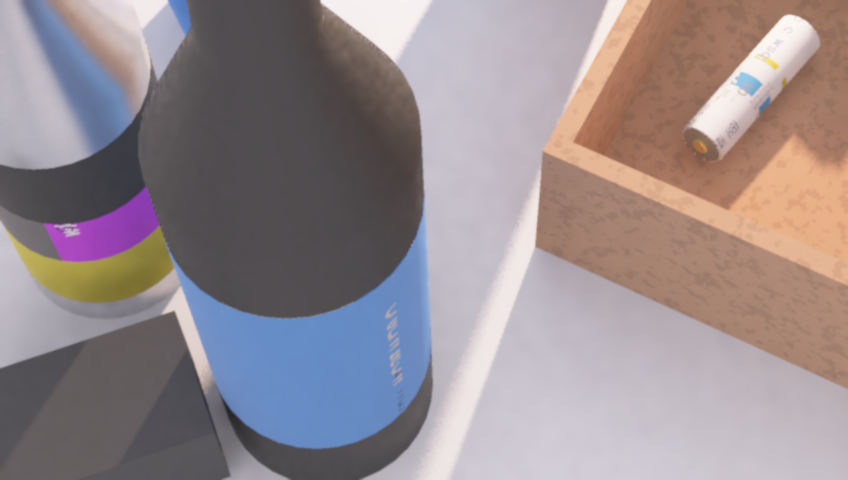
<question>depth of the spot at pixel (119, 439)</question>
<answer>Its depth is about 580 mm.</answer>
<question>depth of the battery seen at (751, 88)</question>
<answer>Its depth is about 662 mm.</answer>
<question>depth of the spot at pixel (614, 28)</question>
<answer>Its depth is about 611 mm.</answer>
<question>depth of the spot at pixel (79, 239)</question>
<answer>Its depth is about 588 mm.</answer>
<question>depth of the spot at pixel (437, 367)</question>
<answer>Its depth is about 638 mm.</answer>
